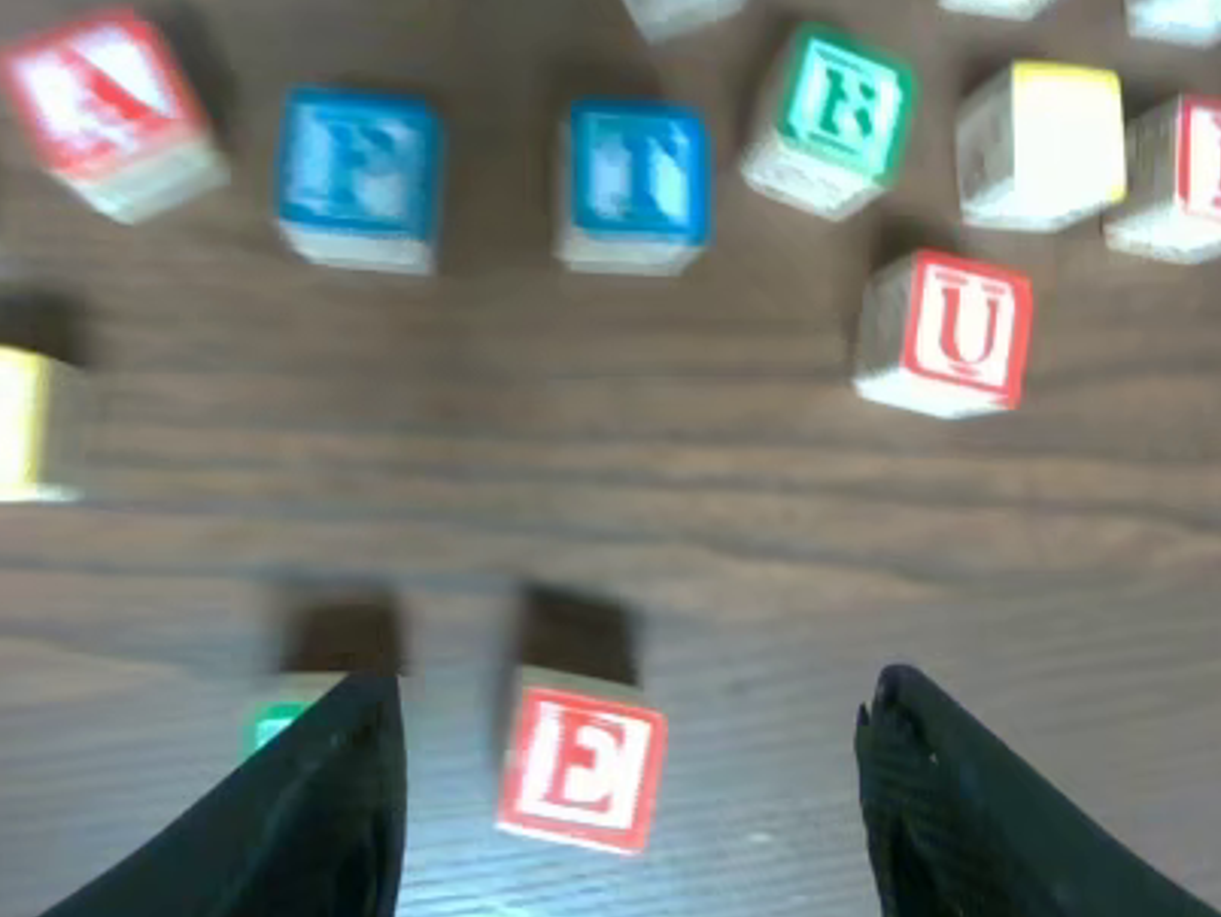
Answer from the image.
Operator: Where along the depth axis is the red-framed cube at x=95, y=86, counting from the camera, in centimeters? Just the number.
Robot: 20.3
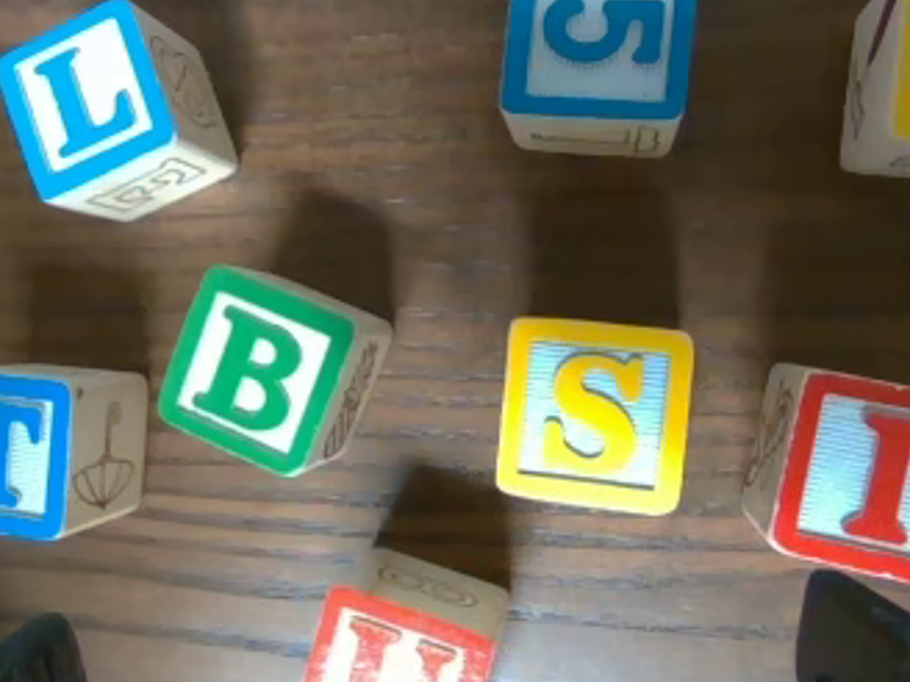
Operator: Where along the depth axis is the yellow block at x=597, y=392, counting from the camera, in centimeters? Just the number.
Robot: 14.8
